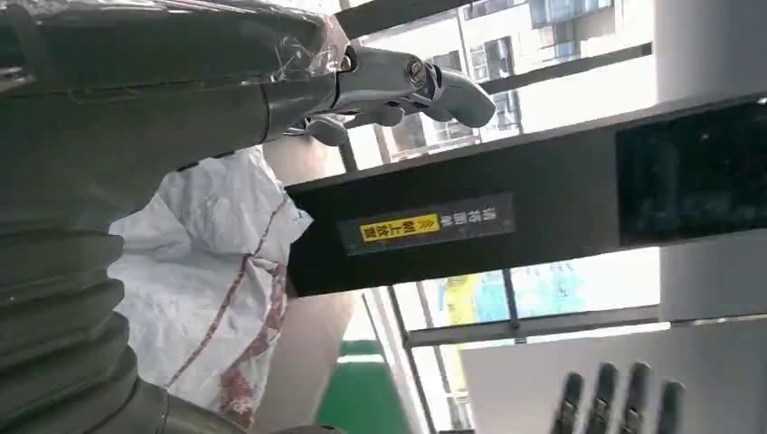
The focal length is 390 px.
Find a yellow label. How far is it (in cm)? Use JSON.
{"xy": [401, 228], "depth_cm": 47.1}
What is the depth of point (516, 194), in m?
0.428
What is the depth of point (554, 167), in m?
0.408
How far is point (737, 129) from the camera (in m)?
0.361
